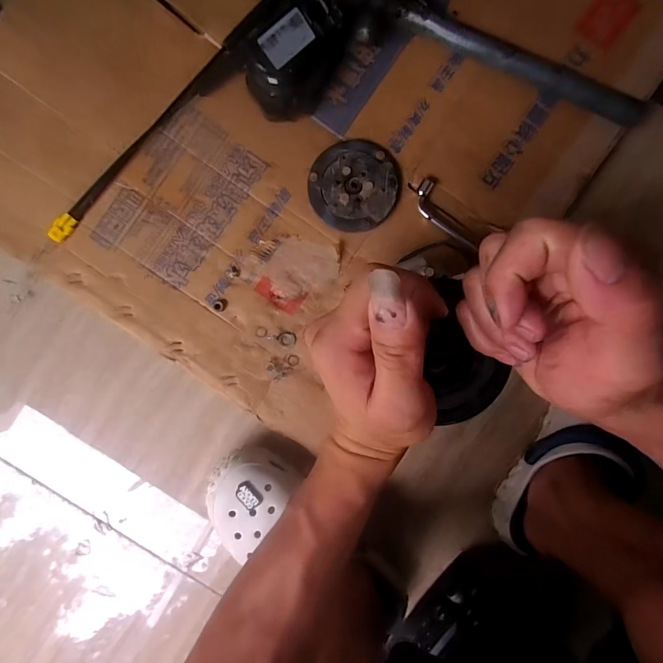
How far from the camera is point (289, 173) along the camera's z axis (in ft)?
1.51

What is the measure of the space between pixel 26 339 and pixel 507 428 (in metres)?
0.59

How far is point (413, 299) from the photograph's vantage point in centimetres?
20.2

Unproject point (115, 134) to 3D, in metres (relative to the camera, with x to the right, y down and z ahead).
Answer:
(-0.251, -0.228, 0.467)

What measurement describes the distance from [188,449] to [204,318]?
163 mm

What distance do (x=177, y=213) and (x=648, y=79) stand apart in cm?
53.8

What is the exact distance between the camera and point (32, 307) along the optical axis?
47.0 cm

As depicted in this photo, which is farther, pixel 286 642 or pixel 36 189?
pixel 36 189

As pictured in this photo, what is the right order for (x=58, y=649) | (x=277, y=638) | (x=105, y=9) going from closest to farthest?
(x=277, y=638) < (x=105, y=9) < (x=58, y=649)

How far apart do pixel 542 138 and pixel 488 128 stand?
60 mm

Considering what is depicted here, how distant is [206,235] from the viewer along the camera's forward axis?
1.522 feet

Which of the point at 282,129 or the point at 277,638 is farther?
the point at 282,129

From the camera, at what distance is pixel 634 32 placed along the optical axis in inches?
16.63

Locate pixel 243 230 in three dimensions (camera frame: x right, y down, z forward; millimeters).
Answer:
(-102, -118, 464)

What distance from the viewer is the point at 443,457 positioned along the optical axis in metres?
0.48

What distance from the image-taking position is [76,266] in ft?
1.52

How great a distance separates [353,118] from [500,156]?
0.17 m

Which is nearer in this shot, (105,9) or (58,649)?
(105,9)

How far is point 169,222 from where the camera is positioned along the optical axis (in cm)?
46.2

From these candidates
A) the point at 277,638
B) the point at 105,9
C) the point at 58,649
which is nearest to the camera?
the point at 277,638

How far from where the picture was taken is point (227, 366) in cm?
46.3

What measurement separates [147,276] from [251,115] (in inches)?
8.63

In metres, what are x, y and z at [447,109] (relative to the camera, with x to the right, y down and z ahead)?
(0.132, -0.253, 0.451)
